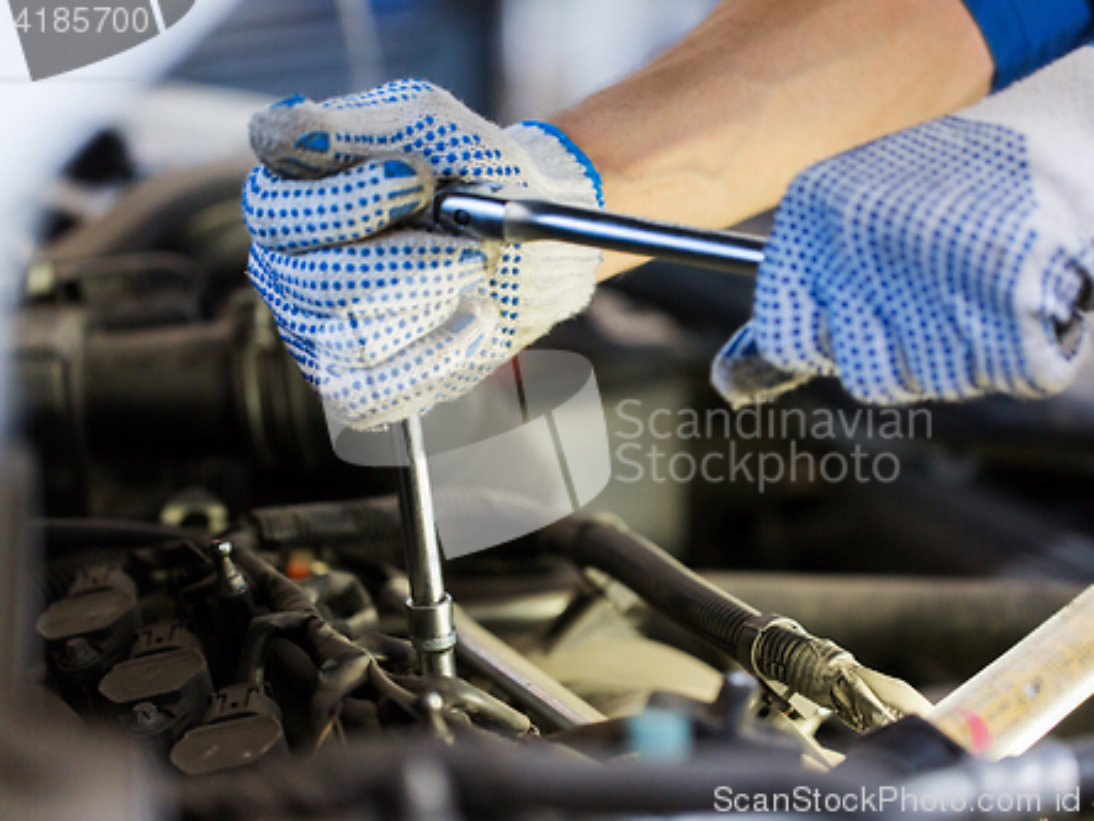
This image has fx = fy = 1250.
Compare the depth of the black hose at x=651, y=578 and the metal pipe at x=422, y=555. Which is farther?
Answer:
the black hose
how wide the black hose at x=651, y=578 is? No need to be exact. Write numbers in words.
Answer:
two centimetres
How wide is the metal pipe at x=422, y=555, so I know how far to open the claw? No need to be exact. Write numbers in words.
Answer:
one centimetre
From the camera, how far is the yellow tube? No need to be exact. Write numbers in words.
Answer:
forty-one centimetres
Guess how far the blue polka dot glove at x=969, y=237 is from the lens. No need to be exact. Write numbers in words.
Answer:
thirty-three centimetres
